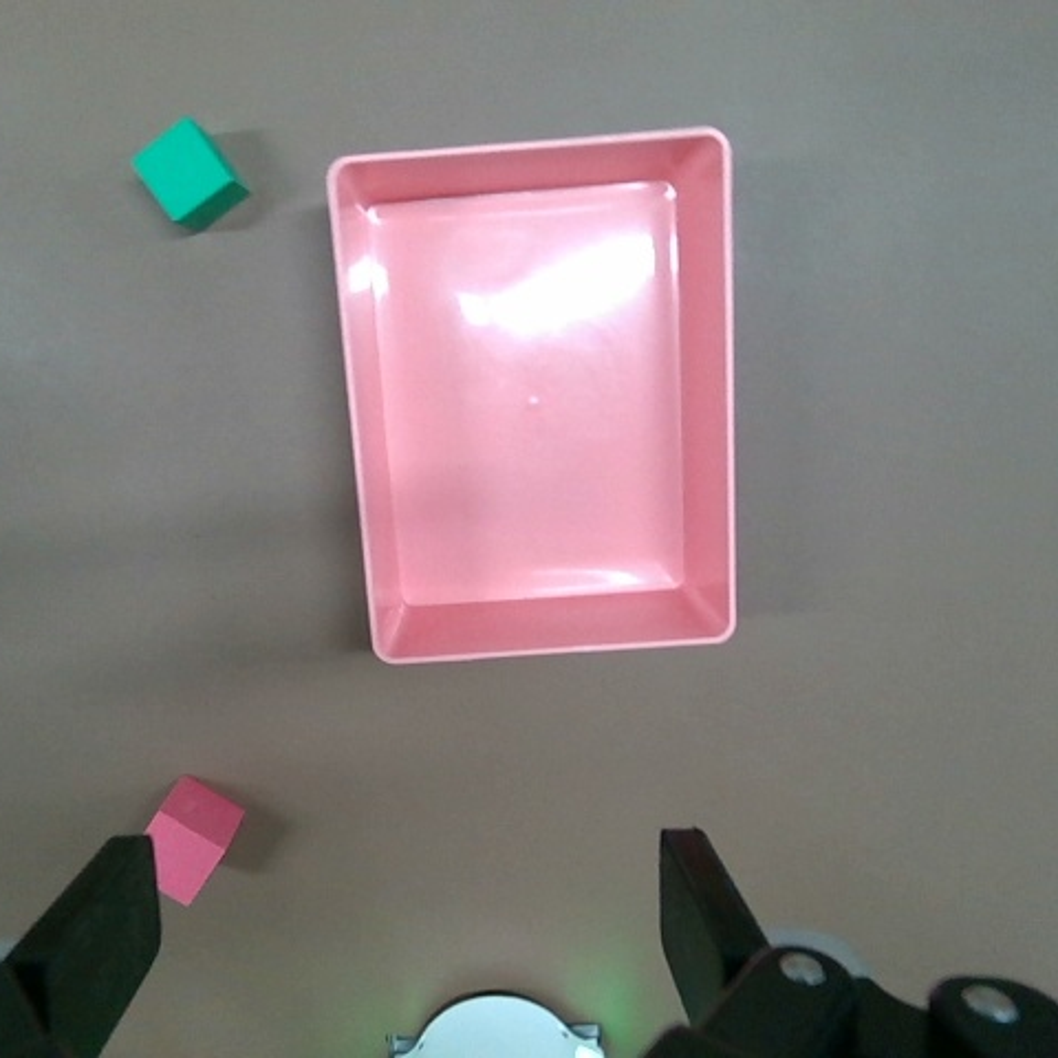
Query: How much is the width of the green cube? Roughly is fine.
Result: approx. 5 cm
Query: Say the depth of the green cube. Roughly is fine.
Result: approx. 55 cm
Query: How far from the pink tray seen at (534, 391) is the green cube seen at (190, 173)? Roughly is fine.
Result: approx. 28 cm
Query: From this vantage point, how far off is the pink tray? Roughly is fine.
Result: approx. 63 cm
